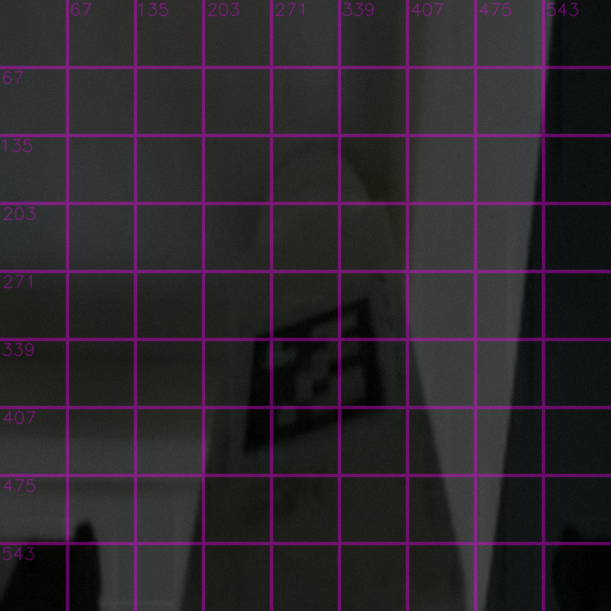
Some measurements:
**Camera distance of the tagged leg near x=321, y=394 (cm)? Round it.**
8

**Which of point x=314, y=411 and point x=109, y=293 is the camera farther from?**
point x=109, y=293

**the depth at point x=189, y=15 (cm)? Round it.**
14

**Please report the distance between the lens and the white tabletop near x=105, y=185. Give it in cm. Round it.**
14

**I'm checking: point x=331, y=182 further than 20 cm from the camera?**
no

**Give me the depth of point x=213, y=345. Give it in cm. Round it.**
15

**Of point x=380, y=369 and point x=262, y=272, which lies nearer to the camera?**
point x=380, y=369

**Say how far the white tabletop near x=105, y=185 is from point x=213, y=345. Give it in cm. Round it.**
4

